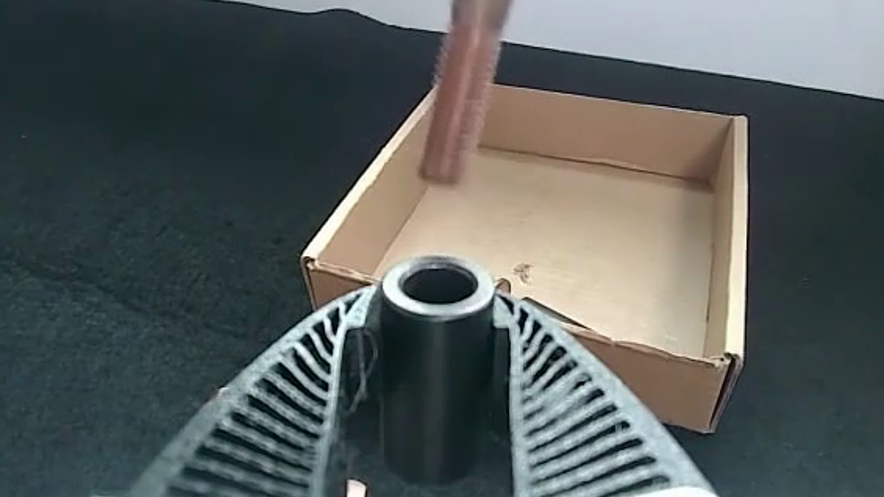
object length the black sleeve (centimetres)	4.1
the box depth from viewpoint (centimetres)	34.4
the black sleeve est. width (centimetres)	1.9
